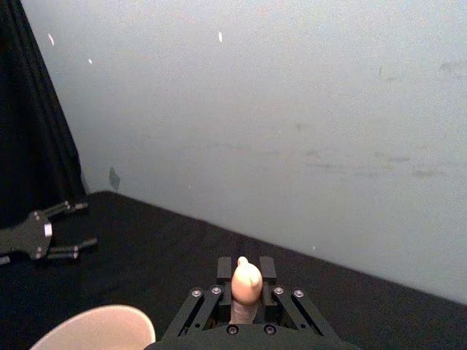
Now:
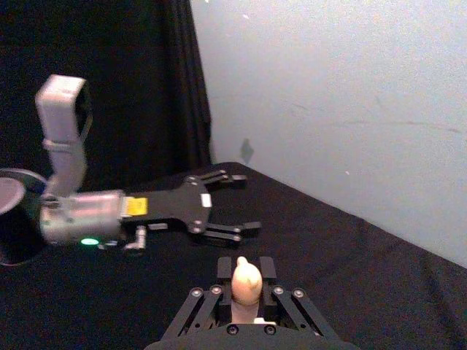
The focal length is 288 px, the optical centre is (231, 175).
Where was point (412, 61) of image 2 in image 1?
[208, 101]
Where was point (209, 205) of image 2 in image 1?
[51, 233]
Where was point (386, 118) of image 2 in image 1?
[203, 142]
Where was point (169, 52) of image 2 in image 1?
[19, 91]
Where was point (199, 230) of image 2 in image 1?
[40, 255]
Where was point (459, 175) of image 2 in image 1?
[251, 178]
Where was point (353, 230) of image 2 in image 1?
[199, 232]
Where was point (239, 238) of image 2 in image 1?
[77, 256]
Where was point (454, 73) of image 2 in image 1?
[231, 110]
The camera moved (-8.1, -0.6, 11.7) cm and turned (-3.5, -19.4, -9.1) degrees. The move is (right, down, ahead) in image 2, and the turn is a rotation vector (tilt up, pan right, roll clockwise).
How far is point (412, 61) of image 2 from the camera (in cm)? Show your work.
Match in image 1: (208, 101)
Lens distortion: small
Corrected for the turn = (208, 101) rotated by (3.5, 19.4, 9.1) degrees = (322, 84)
Disparity in x = 322 - 412 = -90 px
Pixels from centre = 322 - 231 = 91 px
Depth = (focal length · move right - pixels from centre · move ahead) / disparity = (288 · (-8.1) - 91 · 11.7) / (-90) = (-2332.8 - 1064.7) / (-90) = -3397.5 / (-90) = 37.8 cm
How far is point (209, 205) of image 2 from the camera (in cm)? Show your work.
Match in image 1: (51, 233)
Lens distortion: small
Corrected for the turn = (51, 233) rotated by (3.5, 19.4, 9.1) degrees = (163, 190)
Disparity in x = 163 - 209 = -46 px
Pixels from centre = 163 - 231 = -68 px
Depth = (focal length · move right - pixels from centre · move ahead) / disparity = (288 · (-8.1) - (-68) · 11.7) / (-46) = (-2332.8 - (-795.6)) / (-46) = -1537.2 / (-46) = 33.4 cm
